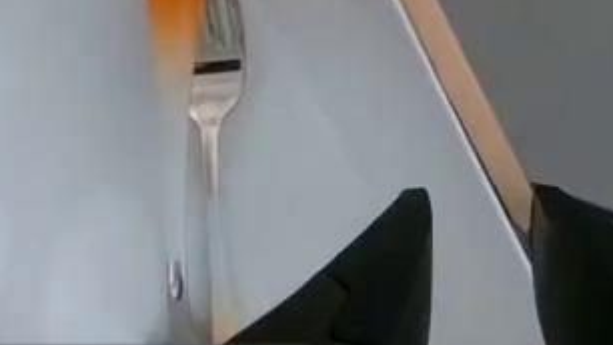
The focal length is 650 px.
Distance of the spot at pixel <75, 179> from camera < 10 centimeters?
no
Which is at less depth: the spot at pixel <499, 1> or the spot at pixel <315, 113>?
the spot at pixel <315, 113>
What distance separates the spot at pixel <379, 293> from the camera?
approximately 7.0 centimeters
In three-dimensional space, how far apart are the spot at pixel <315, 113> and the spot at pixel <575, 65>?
approximately 117.4 centimeters
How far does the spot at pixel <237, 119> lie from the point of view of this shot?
approximately 20.3 centimeters
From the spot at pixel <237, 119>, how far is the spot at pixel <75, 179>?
approximately 4.7 centimeters
